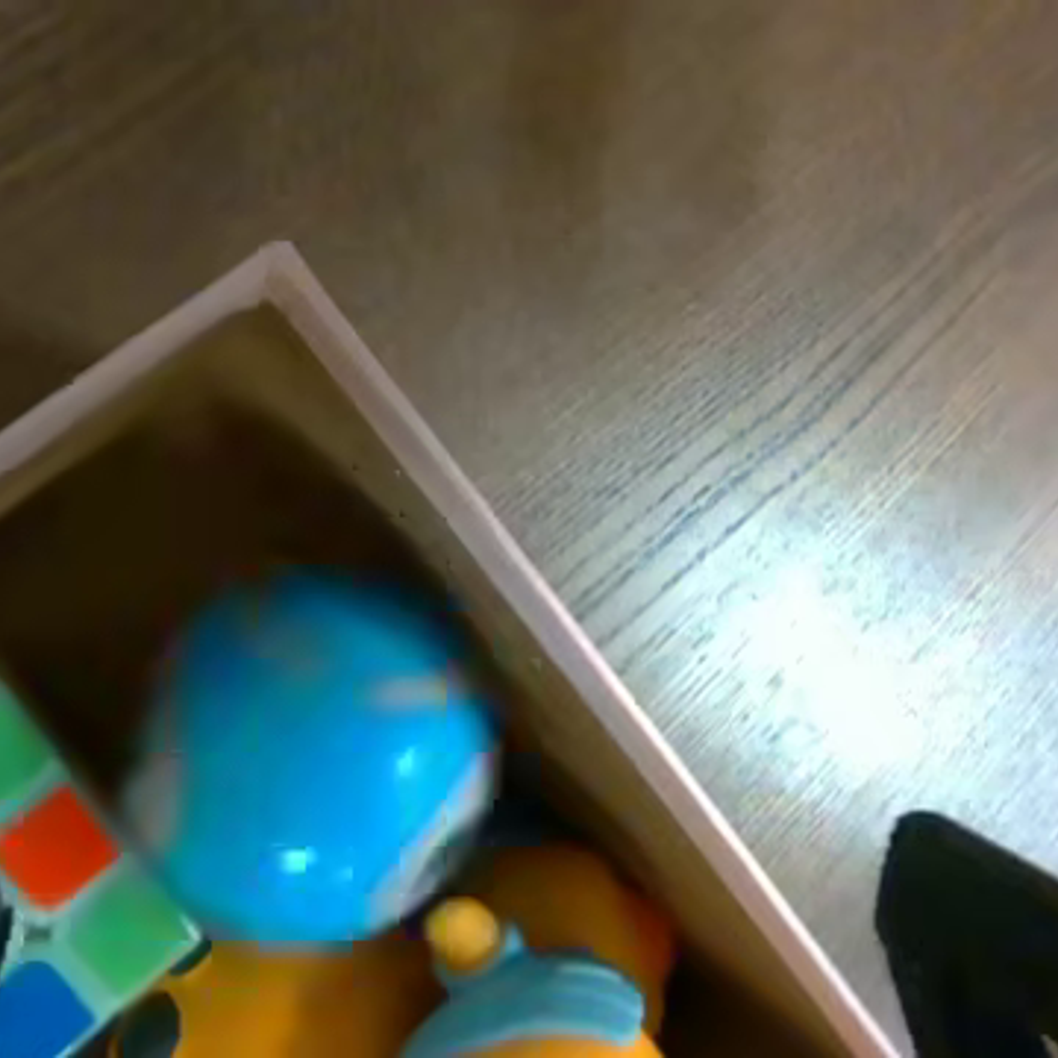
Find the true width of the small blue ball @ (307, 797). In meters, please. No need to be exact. 0.06 m.
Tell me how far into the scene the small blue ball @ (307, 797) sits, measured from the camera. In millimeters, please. 158 mm.
